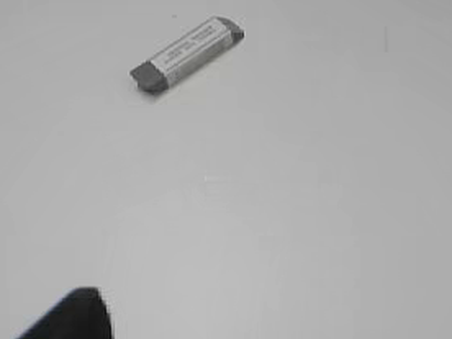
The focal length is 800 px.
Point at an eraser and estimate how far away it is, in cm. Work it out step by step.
Position in the image: (210, 38)
Endpoints: (139, 87), (233, 24)
Size in the image = √((233 − 139)² + (87 − 24)²) = 113 px
Actual size ≈ 6.1 cm
Depth = focal length × actual size ÷ size in the image = 800 × 6.1 ÷ 113 = 43.2 cm
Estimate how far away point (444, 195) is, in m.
0.380
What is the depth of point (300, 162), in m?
0.390
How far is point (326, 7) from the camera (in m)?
0.444
